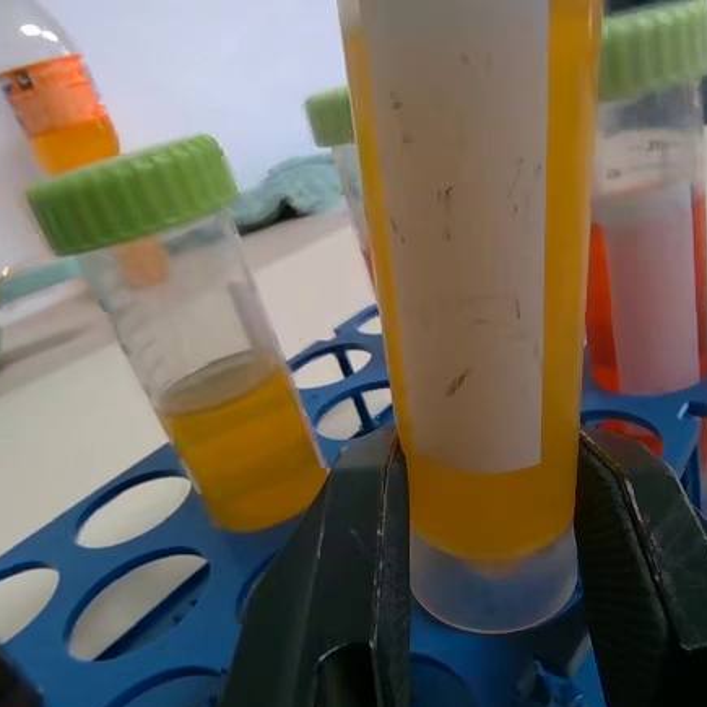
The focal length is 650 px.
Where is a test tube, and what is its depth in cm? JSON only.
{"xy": [91, 223], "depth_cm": 10.1}
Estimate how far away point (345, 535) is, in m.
0.071
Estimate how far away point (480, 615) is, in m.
0.093
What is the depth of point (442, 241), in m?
0.069
